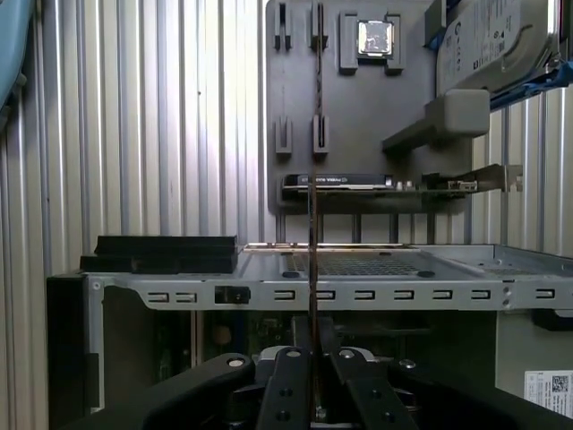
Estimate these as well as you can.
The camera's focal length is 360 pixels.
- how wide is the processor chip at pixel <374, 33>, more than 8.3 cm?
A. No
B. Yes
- A
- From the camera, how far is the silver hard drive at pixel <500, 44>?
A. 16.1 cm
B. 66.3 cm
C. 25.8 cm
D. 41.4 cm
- C
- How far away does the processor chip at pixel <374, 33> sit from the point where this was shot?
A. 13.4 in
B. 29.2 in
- A
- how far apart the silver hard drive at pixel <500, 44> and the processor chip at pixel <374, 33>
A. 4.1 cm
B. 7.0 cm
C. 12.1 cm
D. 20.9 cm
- C
